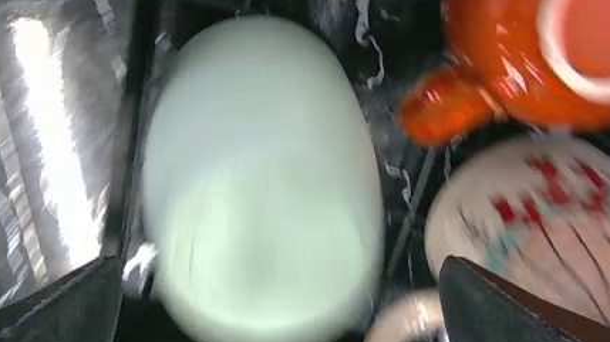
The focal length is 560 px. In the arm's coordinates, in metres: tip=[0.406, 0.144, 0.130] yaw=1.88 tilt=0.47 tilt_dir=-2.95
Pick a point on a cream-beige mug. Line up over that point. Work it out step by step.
Cream-beige mug: at (543, 212)
Where the gripper would land: (279, 270)
Gap right in the image ≈ 0.093 m
Gap up in the image ≈ -0.005 m (measured parallel to the ground, though from here the point appears above the landing spot)
Image right, in the arm's axes = (cos(yaw), sin(yaw)) = (cos(1.88), sin(1.88)) = (-0.304, 0.953)
Image up, in the arm's axes = (-sin(yaw), cos(yaw)) = (-0.953, -0.304)
Move = gap right · image right + gap up · image up = 0.093 · (-0.304, 0.953) + (-0.005) · (-0.953, -0.304) = (-0.024, 0.090) m
Target = tip + move = (0.406, 0.144) + (-0.024, 0.090) = (0.382, 0.234) m
Distance to move = √((-0.024)² + 0.090²) = 0.093 m
Lined up before moving (within 0.02 m)? 0.093 ≥ 0.02, so no
